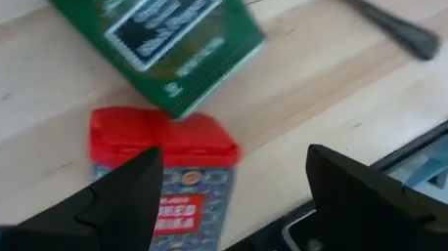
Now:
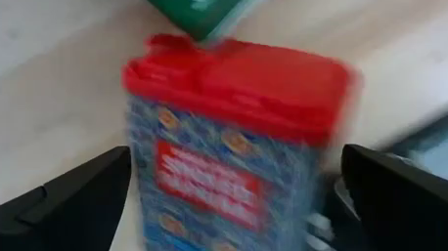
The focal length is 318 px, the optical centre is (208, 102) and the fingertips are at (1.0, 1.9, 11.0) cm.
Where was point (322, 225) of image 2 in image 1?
out of view
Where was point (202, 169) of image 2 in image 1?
[164, 205]
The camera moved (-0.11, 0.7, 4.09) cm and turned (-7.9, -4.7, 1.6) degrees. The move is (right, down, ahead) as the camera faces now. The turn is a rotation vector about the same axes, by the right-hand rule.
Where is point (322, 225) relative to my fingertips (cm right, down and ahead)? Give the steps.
Same point in image 1: out of view, so can't triangulate
Depth ~ 17.7 cm
Right of the camera = (x - centre x) * depth / focal length = (322 - 208) * 17.7 / 318 = 6.3 cm
Down from the camera = (y - centre y) * depth / focal length = (225 - 102) * 17.7 / 318 = 6.8 cm
Offset = (right, down, depth) - fingertips = (6.3, 6.8, 17.7) - (1.0, 1.9, 11.0) = (5.3, 4.9, 6.7) cm
Is that point where the fingertips would close? no
